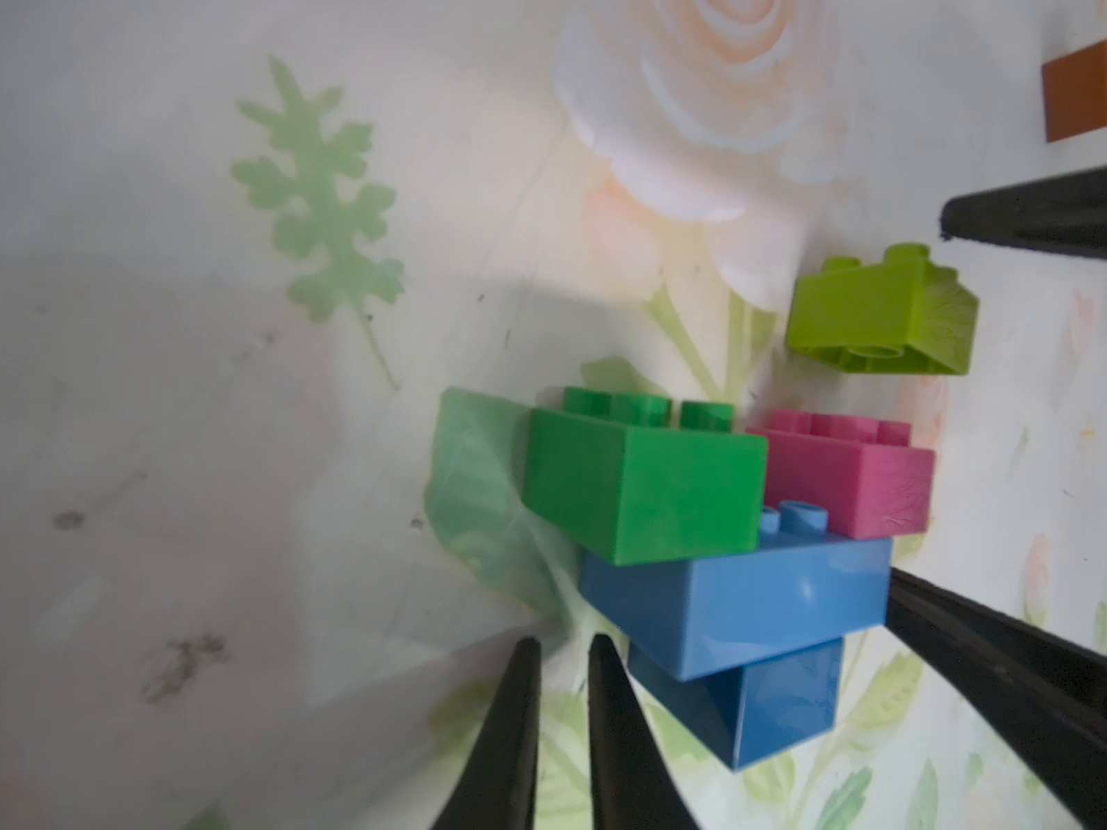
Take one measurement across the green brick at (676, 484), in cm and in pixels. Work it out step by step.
Physical size ≈ 4.4 cm
Edge pixels: (525, 468), (763, 494)
Size in pixels = √((763 − 525)² + (494 − 468)²) = 239 px
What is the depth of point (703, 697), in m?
0.09
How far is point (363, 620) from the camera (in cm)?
8.2
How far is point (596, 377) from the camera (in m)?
0.10
